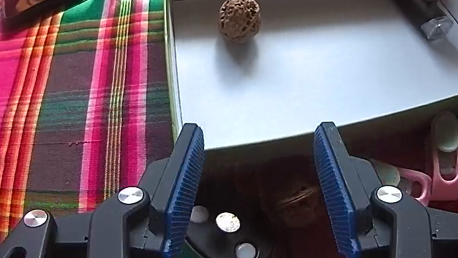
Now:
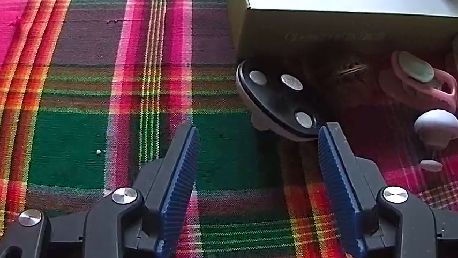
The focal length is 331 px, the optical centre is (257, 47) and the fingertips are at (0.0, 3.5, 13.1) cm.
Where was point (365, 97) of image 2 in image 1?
[312, 220]
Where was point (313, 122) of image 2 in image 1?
[256, 252]
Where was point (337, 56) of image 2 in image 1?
[285, 179]
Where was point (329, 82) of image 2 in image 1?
[275, 209]
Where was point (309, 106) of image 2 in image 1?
[254, 234]
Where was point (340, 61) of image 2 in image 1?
[285, 189]
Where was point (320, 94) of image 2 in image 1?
[268, 217]
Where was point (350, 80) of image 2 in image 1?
[295, 208]
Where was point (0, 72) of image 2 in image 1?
out of view
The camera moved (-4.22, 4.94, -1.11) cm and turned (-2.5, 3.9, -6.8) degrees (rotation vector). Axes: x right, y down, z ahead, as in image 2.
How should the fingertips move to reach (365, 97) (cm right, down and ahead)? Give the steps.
Same point in image 1: (312, 220)
Lens distortion: too large to triangulate
Depth by eye ≈ 14.9 cm
Right of the camera ≈ 5.1 cm
Down from the camera ≈ 2.4 cm
From the fingertips = (right, down, depth) - fingertips = (5.1, 2.4, 14.9) - (0.0, 3.5, 13.1) = (5.1, -1.1, 1.8) cm
Between the fingers? no
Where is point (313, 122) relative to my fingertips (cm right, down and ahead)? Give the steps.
Same point in image 1: (256, 252)
Lens distortion: too large to triangulate
Depth by eye ≈ 13.6 cm
Right of the camera = (x - centre x) × depth / focal length = (313 - 257) × 13.6 / 331 = 2.3 cm
Down from the camera = (y - centre y) × depth / focal length = (122 - 47) × 13.6 / 331 = 3.1 cm
From the fingertips = (right, down, depth) - fingertips = (2.3, 3.1, 13.6) - (0.0, 3.5, 13.1) = (2.3, -0.4, 0.5) cm
Between the fingers? maybe
